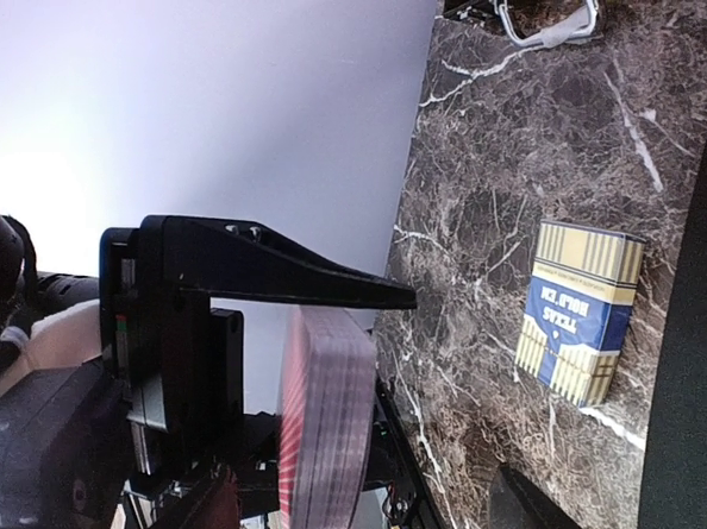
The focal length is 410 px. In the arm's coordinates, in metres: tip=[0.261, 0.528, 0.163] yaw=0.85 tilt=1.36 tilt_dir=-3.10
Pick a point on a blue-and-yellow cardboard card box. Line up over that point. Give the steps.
Blue-and-yellow cardboard card box: pixel (586, 268)
Going straight down, the gripper lands at: (364, 492)
Offset right in the picture: about -0.030 m, ignoring height (the point only appears right of the landing spot because of the viewpoint)
Offset up in the picture: about 0.088 m
Picture right, in the arm's axes = (cos(yaw), sin(yaw)) = (cos(0.85), sin(0.85)) = (0.660, 0.751)
Picture up, in the arm's axes = (-sin(yaw), cos(yaw)) = (-0.751, 0.660)
Move = offset right * picture right + offset up * picture up = -0.030 * (0.660, 0.751) + 0.088 * (-0.751, 0.660) = (-0.086, 0.036) m
Goal = tip + move = (0.261, 0.528) + (-0.086, 0.036) = (0.175, 0.564) m
Length of the move = sqrt((-0.086)^2 + 0.036^2) = 0.093 m
Already lined up (within 0.02 m)? 0.093 >= 0.02, so no
